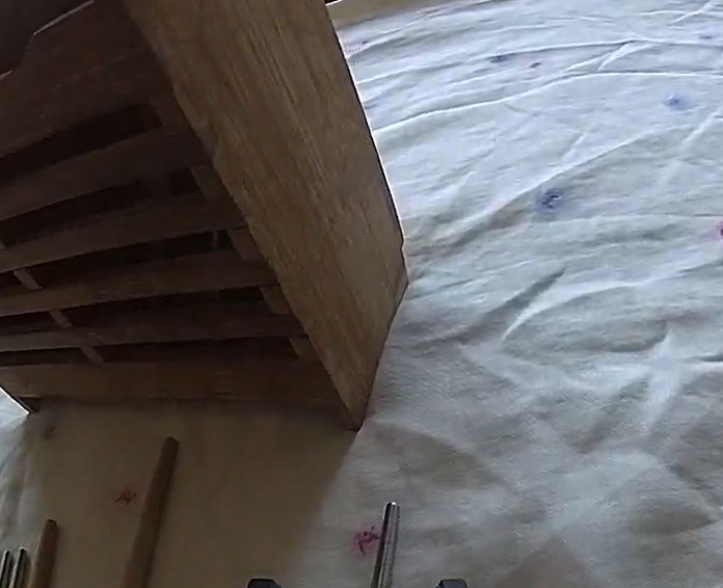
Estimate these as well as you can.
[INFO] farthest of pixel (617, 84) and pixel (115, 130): Pixel (617, 84).
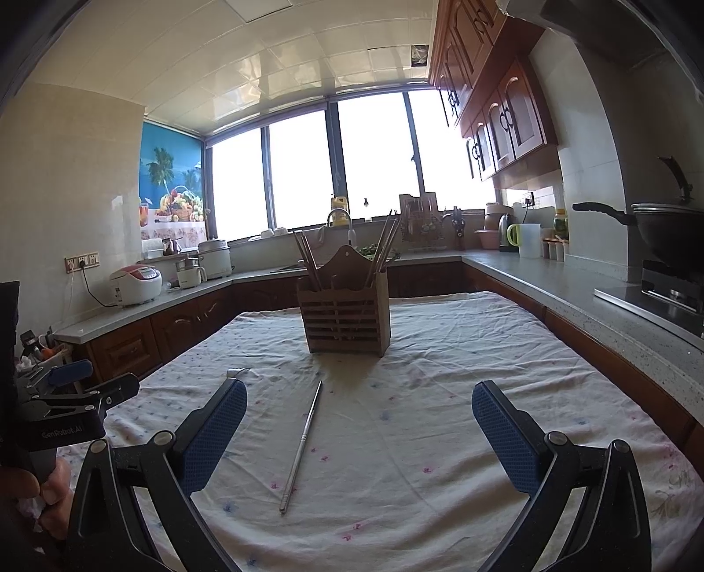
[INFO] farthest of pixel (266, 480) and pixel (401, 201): Pixel (401, 201).
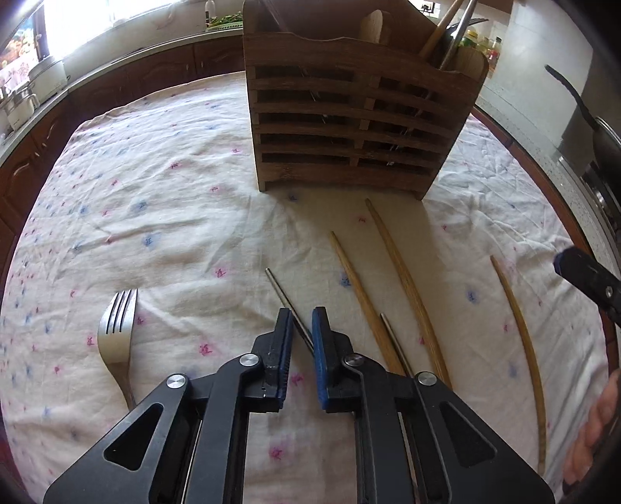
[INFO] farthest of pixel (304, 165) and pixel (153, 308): Pixel (304, 165).
